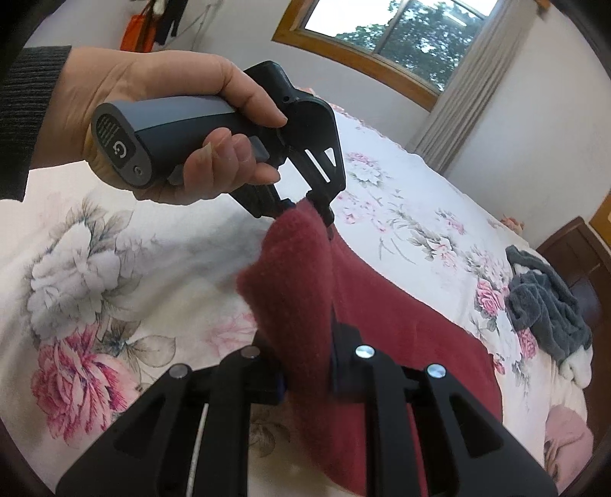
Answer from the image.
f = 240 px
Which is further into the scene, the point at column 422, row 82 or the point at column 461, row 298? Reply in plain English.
Of the point at column 422, row 82 and the point at column 461, row 298, the more remote from the camera is the point at column 422, row 82.
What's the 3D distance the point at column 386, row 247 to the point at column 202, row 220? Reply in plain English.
distance from the point at column 386, row 247 to the point at column 202, row 220 is roughly 32.7 centimetres
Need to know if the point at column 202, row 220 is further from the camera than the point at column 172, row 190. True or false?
True.
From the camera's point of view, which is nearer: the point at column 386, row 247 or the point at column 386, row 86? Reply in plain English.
Of the point at column 386, row 247 and the point at column 386, row 86, the lower depth value goes to the point at column 386, row 247.
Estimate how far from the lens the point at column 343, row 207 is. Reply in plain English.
In this image, the depth of the point at column 343, row 207 is roughly 47.5 centimetres.
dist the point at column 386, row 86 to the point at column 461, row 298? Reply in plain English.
Measured point to point, the point at column 386, row 86 and the point at column 461, row 298 are 151.4 centimetres apart.
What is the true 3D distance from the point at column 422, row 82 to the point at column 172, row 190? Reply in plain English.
The actual distance between the point at column 422, row 82 and the point at column 172, row 190 is close to 187.4 centimetres.
